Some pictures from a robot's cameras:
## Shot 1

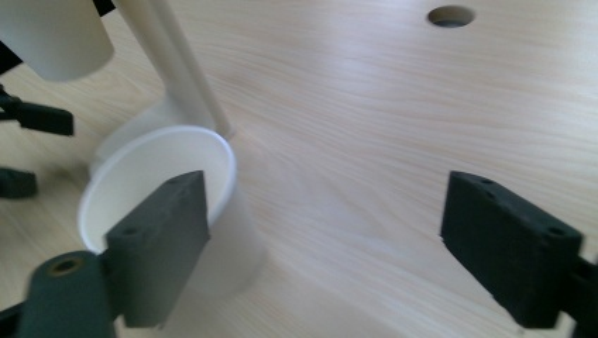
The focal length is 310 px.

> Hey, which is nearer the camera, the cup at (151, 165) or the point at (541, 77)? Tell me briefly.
The cup at (151, 165) is nearer the lens.
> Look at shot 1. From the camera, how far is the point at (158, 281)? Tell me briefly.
About 0.066 m.
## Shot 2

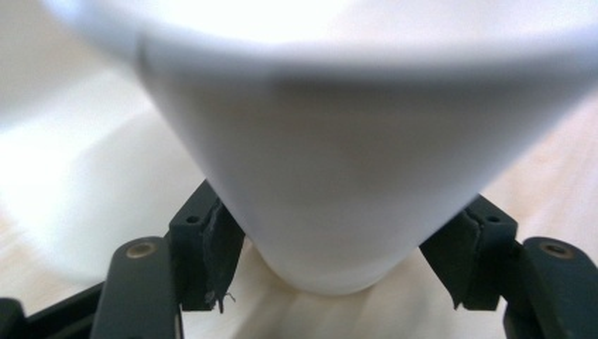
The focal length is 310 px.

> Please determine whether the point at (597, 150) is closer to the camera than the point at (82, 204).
no
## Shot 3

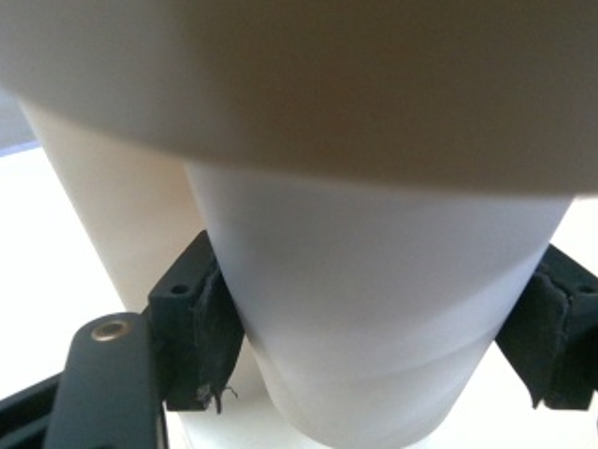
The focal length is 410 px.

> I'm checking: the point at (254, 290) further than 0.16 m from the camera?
no
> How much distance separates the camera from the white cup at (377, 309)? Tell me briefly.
Roughly 0.059 m.
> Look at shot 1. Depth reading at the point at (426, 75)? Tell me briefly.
It's about 0.299 m away.
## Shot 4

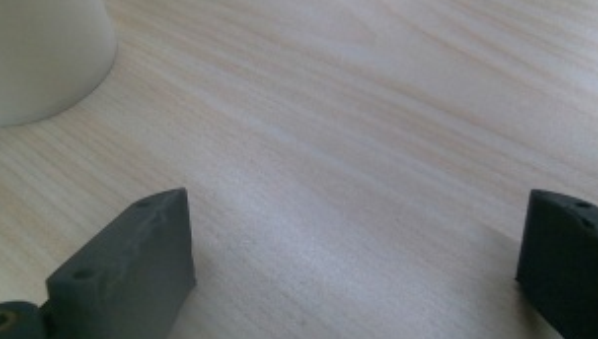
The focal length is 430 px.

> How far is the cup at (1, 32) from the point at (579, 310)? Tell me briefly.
It comes to 0.141 m.
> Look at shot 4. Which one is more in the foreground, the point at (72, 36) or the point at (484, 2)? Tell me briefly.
The point at (72, 36) is closer.
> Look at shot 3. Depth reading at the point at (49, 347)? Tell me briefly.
That's 0.226 m.
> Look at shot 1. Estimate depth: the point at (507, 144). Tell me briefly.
About 0.233 m.
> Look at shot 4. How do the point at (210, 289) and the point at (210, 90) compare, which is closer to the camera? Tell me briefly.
The point at (210, 289) is nearer.
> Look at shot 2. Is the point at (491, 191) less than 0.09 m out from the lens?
no
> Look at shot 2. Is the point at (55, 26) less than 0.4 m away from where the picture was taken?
yes
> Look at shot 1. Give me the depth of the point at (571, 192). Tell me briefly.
Estimated at 0.201 m.
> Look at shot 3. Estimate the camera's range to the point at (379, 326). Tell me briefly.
Estimated at 0.062 m.
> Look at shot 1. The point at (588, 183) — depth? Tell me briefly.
About 0.203 m.
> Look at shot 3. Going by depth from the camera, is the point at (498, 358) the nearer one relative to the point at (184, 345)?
no
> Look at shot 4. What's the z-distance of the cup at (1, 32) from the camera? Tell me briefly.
The depth is 0.110 m.
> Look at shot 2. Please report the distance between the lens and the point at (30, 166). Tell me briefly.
About 0.144 m from the camera.
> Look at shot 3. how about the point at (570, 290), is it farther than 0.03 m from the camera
yes
